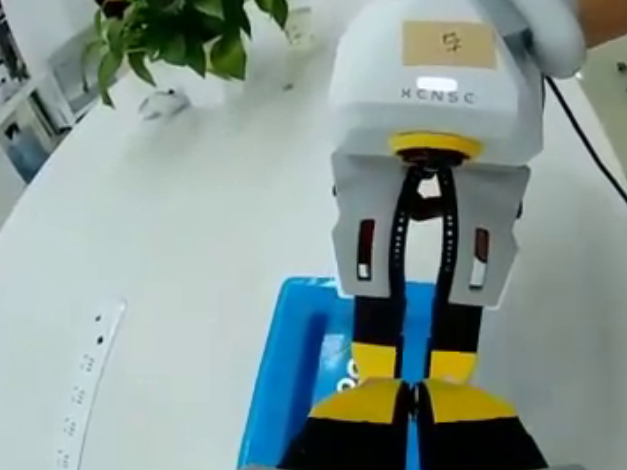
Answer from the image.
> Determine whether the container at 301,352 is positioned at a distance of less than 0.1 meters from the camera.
No.
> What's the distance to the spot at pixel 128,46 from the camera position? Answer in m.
It's about 0.484 meters away.
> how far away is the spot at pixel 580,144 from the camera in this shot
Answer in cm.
The spot at pixel 580,144 sits about 35.8 centimeters away.
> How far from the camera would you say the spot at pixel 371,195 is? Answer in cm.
Close to 15.6 centimeters.
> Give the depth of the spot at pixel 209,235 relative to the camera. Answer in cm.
Close to 43.1 centimeters.
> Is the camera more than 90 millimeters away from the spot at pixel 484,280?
Yes.
